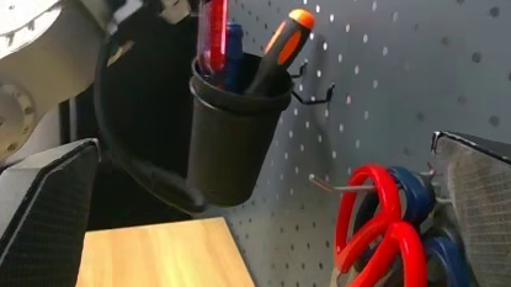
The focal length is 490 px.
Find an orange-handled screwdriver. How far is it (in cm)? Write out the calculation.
Location: (294, 30)
Opposite edges: (267, 45), (291, 62)
Apparent size = sqrt((291 - 267)**2 + (62 - 45)**2) = 29 px
True size ~ 2.3 cm
Distance = focal length * true size / apparent size = 490 * 2.3 / 29 = 38.9 cm
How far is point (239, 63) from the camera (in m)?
0.40
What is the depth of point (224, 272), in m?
0.55
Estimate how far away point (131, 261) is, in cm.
55.1
